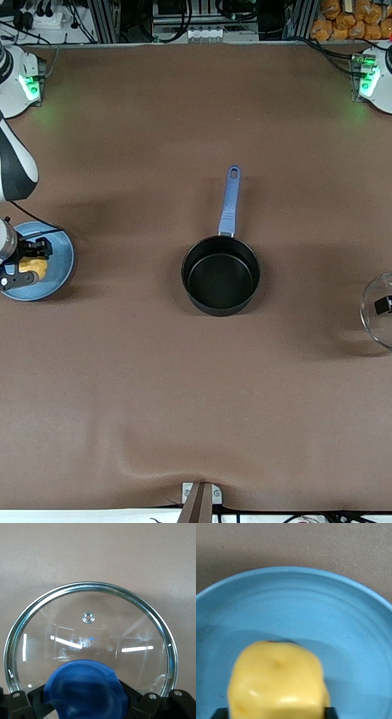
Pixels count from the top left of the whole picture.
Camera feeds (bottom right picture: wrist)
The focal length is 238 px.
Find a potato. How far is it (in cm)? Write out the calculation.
Position in the image: (275, 705)
Edge pixels: (229, 711), (324, 711)
Apparent size = 324 − 229 = 95 px
True size ≈ 5.8 cm
Distance from the camera = focal length × true size / apparent size = 238 × 5.8 / 95 = 14.5 cm
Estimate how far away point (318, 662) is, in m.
0.158
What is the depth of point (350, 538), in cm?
15.4
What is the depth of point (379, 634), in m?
0.158
